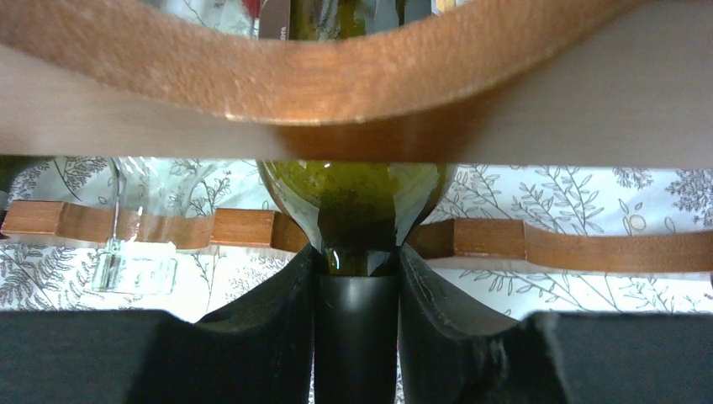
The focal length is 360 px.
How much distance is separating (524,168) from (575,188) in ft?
0.086

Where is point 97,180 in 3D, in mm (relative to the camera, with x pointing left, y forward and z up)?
(152, 208, 15)

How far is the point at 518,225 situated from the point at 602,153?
0.262 feet

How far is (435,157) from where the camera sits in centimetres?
6.7

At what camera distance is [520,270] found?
0.533 ft

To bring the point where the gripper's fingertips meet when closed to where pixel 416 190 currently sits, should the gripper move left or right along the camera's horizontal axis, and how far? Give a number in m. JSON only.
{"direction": "right", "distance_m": 0.018}

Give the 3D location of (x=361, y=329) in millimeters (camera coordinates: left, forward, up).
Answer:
(0, 110, -37)

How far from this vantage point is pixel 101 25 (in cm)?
5.1

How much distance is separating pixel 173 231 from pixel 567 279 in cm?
18.0

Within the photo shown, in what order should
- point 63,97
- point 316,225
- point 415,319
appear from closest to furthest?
1. point 63,97
2. point 415,319
3. point 316,225

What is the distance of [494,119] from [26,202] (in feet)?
0.648

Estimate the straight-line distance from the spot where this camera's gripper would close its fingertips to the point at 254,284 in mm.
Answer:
63

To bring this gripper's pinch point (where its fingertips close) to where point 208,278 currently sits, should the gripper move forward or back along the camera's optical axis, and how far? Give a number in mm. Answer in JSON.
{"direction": "forward", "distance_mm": 33}

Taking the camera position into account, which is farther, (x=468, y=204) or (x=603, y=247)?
(x=468, y=204)

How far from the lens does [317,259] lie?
0.126m

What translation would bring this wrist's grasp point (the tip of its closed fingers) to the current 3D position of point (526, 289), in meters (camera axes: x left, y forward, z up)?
(-0.077, 0.017, -0.020)

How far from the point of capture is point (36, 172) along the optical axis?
0.213 m

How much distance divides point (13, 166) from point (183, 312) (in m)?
0.111

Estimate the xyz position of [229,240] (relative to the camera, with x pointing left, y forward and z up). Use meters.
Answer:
(0.052, 0.145, -0.014)

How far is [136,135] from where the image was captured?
65 mm

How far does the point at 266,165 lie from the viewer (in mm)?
115

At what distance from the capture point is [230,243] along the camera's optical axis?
145 millimetres

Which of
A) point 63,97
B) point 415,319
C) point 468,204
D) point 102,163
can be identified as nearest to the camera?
point 63,97

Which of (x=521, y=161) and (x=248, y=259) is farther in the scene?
(x=248, y=259)

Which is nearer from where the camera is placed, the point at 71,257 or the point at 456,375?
the point at 456,375

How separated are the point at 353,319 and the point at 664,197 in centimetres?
16.7

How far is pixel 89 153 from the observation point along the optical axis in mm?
75
